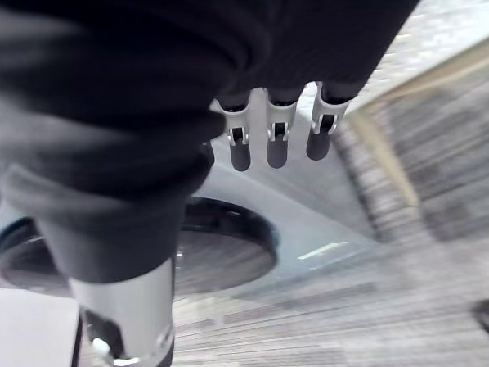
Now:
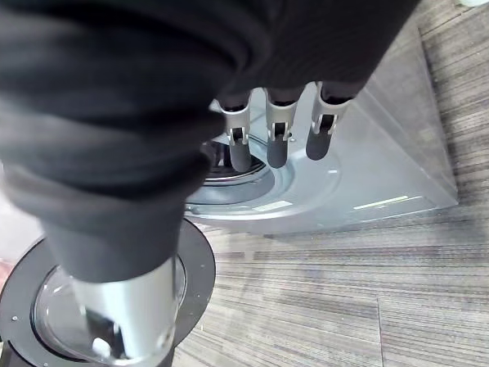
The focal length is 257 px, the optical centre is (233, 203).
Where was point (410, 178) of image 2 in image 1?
[333, 233]
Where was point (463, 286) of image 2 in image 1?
[402, 314]
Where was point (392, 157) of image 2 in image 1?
[313, 221]
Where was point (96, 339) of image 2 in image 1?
on the gripper
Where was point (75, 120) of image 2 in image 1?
on the gripper
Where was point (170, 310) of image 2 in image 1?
on the gripper
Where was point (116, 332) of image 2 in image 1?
on the gripper
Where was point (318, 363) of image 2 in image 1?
out of view
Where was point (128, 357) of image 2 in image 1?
on the gripper
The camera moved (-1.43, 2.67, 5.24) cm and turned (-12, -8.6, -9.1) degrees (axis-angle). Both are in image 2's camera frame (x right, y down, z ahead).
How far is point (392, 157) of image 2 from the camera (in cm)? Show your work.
Match in image 1: (313, 221)
Lens distortion: small
Corrected for the turn = (313, 221) rotated by (12, 8.6, 9.1) degrees = (358, 183)
Disparity in x = 358 - 392 = -34 px
Pixels from centre = 358 - 233 = 125 px
Depth = (focal length · move right - pixels from centre · move ahead) / disparity = (257 · (-1.43) - 125 · 5.24) / (-34) = (-367.51 - 655) / (-34) = -1022.51 / (-34) = 30.1 cm
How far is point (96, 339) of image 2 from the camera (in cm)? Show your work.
Match in image 1: it moves with the camera, so can't triangulate
Depth by eye ≈ 8.2 cm
